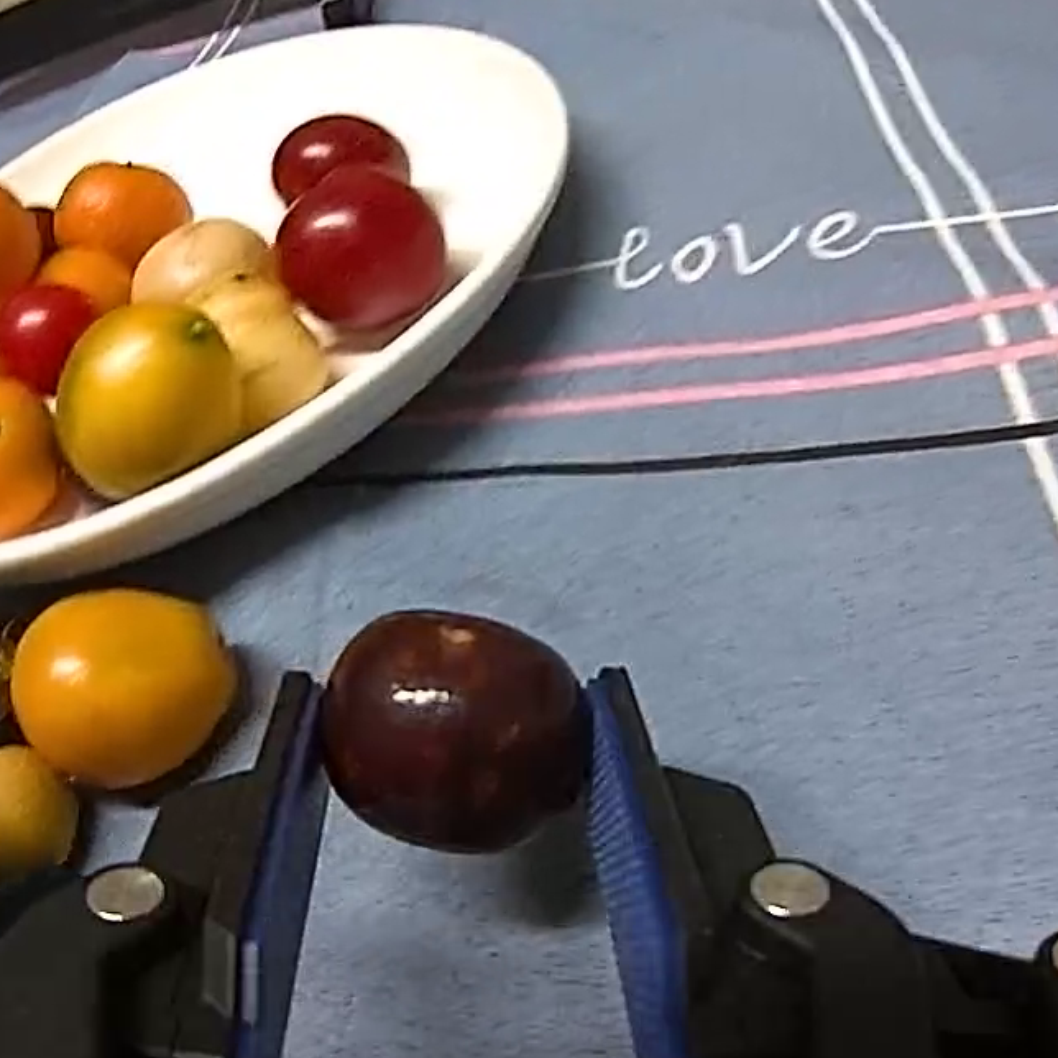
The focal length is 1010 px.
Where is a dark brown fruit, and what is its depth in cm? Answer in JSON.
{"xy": [452, 720], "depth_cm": 10.4}
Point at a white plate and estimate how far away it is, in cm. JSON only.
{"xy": [478, 119], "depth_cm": 29.4}
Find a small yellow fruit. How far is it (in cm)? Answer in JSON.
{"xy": [13, 815], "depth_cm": 16.1}
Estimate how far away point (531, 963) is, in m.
0.14
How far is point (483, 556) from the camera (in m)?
0.20
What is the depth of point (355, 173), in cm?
24.0
